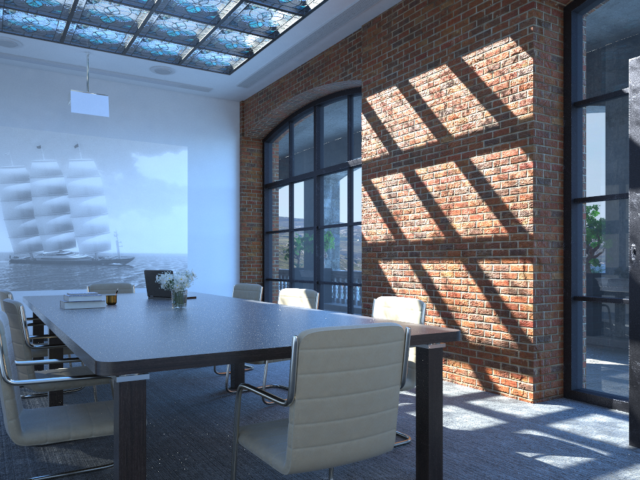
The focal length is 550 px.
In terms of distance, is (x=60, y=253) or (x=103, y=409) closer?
(x=103, y=409)

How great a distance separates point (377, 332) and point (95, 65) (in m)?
7.44

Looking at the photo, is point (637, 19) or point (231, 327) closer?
point (231, 327)

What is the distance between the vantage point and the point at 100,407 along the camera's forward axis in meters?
2.92

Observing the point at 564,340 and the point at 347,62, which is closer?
the point at 564,340

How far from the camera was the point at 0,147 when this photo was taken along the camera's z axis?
790cm

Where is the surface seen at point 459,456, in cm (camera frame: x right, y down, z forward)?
(83, 117, 332)

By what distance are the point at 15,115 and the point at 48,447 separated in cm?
619

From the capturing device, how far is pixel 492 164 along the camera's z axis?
4.93 m

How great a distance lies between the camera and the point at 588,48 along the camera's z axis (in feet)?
15.3

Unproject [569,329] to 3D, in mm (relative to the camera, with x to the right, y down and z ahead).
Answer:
(2127, 570, 4718)

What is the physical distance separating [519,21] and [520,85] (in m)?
0.54

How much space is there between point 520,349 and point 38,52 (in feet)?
23.4

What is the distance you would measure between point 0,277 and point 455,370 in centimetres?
646

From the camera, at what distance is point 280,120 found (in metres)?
9.22

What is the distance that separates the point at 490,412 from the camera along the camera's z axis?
4.29 meters

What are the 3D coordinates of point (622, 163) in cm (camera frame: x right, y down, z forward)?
(241, -79, 441)

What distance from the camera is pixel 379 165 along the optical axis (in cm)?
635

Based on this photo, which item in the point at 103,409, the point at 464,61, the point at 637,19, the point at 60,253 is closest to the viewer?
the point at 103,409

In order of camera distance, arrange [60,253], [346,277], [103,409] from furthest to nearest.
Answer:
[60,253] → [346,277] → [103,409]

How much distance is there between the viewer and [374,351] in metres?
2.19

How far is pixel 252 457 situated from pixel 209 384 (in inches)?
82.4

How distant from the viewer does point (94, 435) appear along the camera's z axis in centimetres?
261
